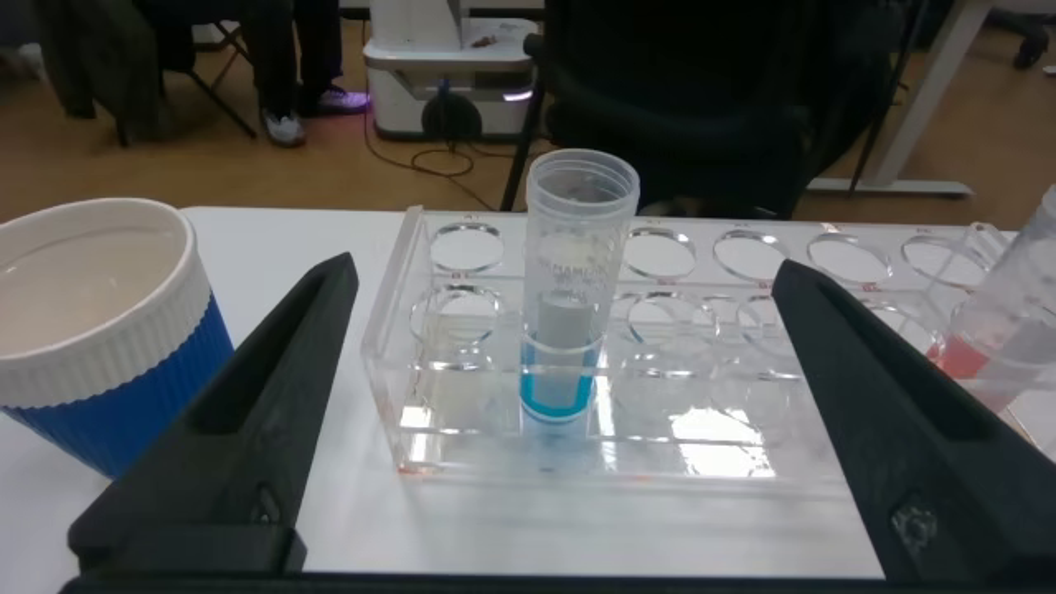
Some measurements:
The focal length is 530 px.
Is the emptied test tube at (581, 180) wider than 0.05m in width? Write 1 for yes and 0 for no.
0
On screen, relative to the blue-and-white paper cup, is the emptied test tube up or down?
Up
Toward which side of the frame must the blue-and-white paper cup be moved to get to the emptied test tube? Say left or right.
Right
